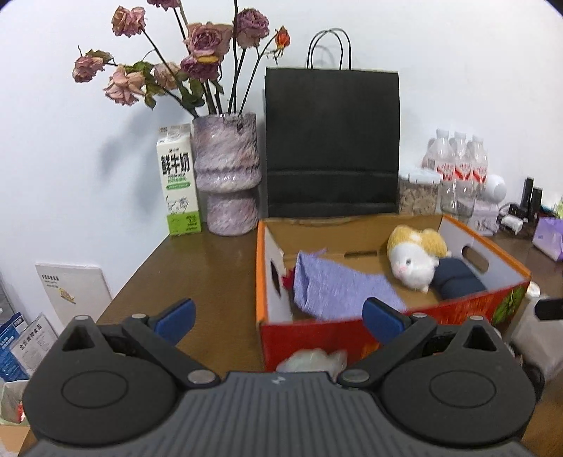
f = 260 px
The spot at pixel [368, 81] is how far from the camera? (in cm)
40.6
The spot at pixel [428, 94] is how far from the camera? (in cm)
49.6
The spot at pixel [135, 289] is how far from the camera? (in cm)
36.0
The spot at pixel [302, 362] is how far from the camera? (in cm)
18.3
